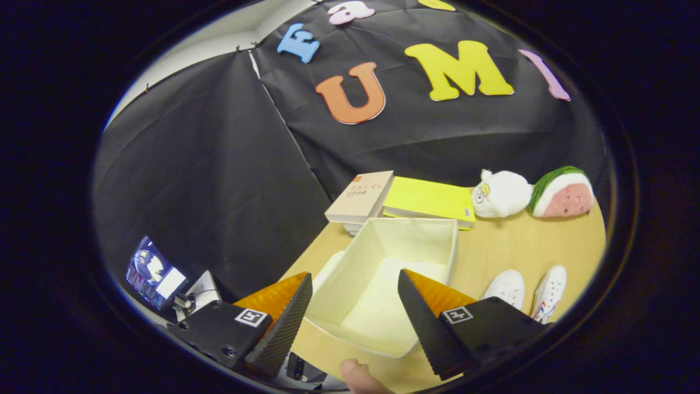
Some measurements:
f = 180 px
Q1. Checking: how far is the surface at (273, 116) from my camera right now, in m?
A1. 0.778 metres

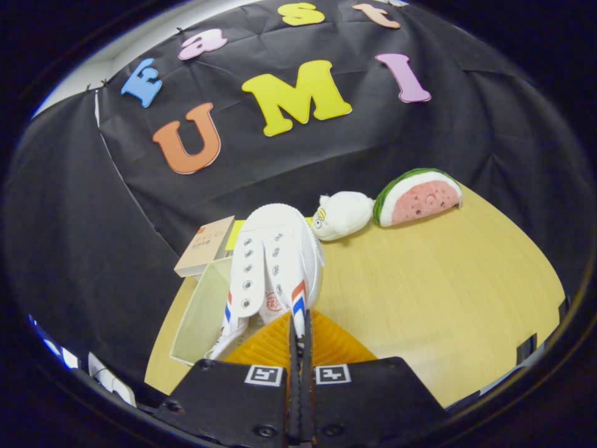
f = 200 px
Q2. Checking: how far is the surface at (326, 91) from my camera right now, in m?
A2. 0.596 metres

